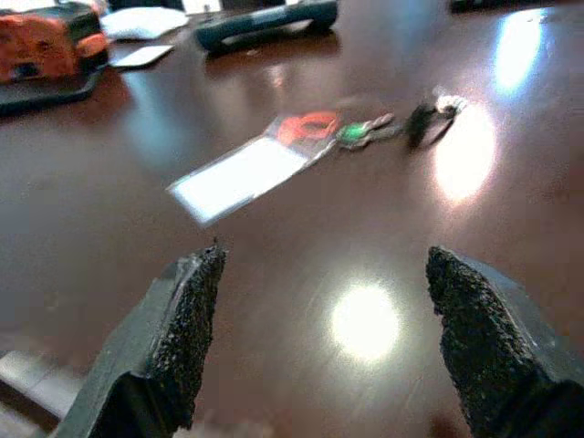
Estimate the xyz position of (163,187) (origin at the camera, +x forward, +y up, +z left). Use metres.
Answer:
(0.256, 0.017, 0.087)

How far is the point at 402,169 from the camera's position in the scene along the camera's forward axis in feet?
0.74

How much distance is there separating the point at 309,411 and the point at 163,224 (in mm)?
141

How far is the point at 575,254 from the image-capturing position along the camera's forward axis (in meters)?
0.16

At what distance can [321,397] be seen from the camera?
126mm

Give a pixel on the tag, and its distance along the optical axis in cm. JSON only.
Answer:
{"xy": [242, 176], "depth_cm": 25.2}

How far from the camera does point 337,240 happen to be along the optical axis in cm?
18.5

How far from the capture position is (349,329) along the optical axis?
0.477ft

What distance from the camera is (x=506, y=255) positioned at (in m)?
0.16

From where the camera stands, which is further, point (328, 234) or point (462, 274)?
point (328, 234)

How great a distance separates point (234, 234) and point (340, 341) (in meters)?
0.09

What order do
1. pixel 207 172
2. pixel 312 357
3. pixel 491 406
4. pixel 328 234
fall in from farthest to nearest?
pixel 207 172, pixel 328 234, pixel 312 357, pixel 491 406

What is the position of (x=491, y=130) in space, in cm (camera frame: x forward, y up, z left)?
(24.4, 5.4, -13.2)

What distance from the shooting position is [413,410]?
0.12 meters

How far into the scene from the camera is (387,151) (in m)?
0.24

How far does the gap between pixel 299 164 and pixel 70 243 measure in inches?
5.86

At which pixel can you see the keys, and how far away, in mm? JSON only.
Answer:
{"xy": [421, 123], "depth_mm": 265}

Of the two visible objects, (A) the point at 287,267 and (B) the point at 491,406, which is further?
(A) the point at 287,267

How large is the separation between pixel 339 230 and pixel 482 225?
0.224 feet
